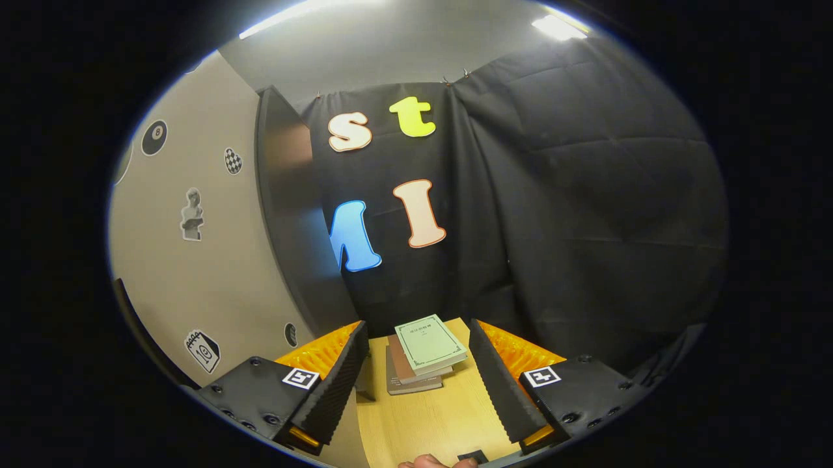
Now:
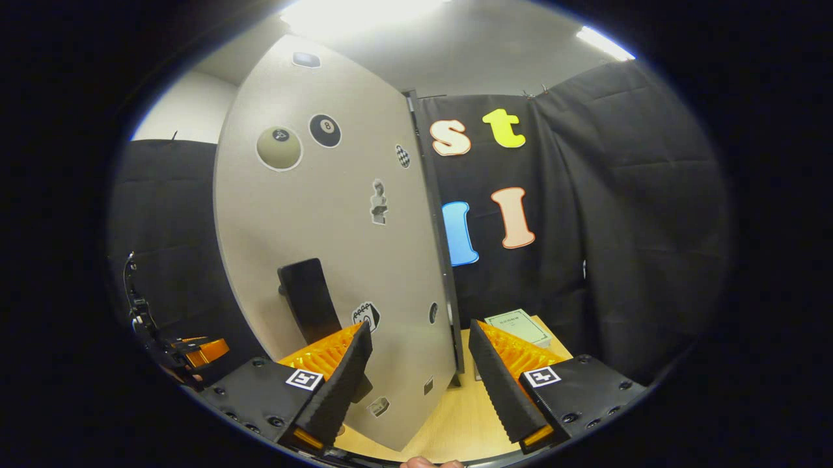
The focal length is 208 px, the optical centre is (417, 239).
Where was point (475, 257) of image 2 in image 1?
[377, 260]
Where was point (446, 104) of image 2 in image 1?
[352, 97]
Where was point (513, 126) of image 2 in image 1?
[422, 114]
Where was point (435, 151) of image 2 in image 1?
[330, 147]
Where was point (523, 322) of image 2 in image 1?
[436, 331]
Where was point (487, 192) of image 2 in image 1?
[388, 187]
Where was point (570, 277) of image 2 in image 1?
[494, 273]
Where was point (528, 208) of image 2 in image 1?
[436, 202]
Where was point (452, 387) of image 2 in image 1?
[365, 401]
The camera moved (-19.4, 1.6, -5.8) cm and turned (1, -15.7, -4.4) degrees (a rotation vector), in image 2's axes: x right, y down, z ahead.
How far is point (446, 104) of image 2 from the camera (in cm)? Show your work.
Match in image 1: (352, 97)
Lens distortion: too large to triangulate
Estimated depth: about 87.3 cm
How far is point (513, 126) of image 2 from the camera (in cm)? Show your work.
Match in image 1: (422, 114)
Lens distortion: too large to triangulate
Estimated depth: about 84.9 cm
